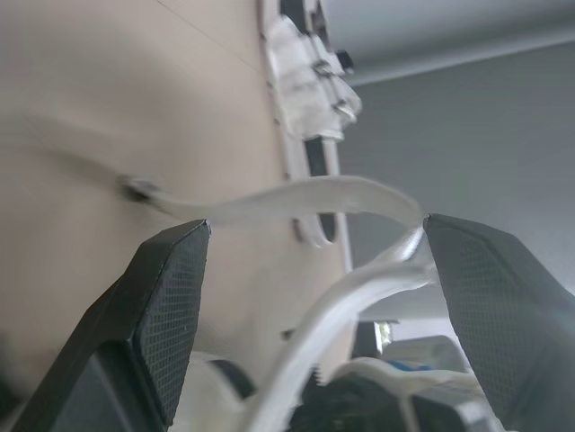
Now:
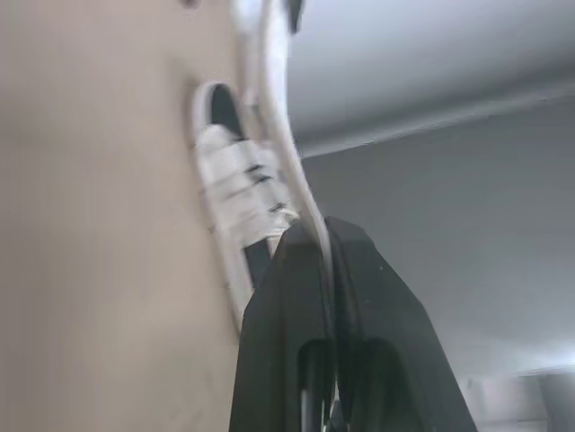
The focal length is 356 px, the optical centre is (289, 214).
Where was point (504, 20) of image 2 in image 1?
out of view
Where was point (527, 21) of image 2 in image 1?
out of view
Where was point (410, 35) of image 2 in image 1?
out of view
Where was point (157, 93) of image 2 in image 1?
out of view
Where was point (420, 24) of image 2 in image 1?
out of view
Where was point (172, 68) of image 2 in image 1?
out of view
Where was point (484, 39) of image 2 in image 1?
out of view
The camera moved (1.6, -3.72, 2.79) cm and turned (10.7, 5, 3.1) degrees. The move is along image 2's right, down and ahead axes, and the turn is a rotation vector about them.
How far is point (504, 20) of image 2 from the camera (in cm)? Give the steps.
Same point in image 1: out of view, so can't triangulate
Estimated depth ~ 85.8 cm
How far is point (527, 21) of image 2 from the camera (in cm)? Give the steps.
Same point in image 1: out of view, so can't triangulate
Estimated depth ~ 87.2 cm
